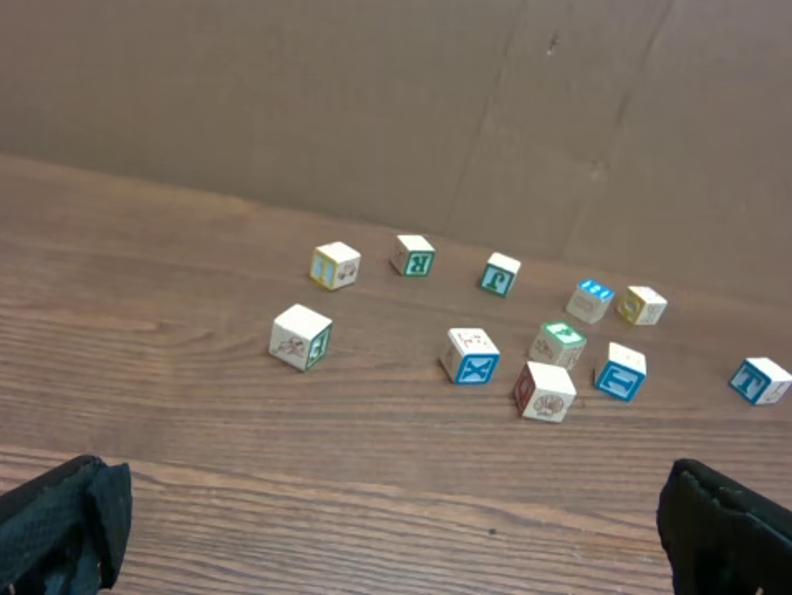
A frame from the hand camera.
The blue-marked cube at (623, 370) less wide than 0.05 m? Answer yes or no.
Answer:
Yes.
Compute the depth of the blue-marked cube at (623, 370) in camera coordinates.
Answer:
About 16.6 in from the camera.
